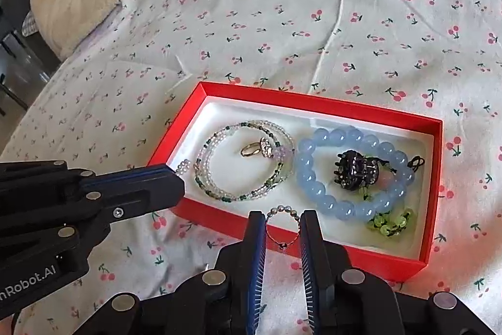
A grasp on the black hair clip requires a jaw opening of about 0.03m.
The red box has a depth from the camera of 0.16m.
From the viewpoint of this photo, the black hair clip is 0.17m away.
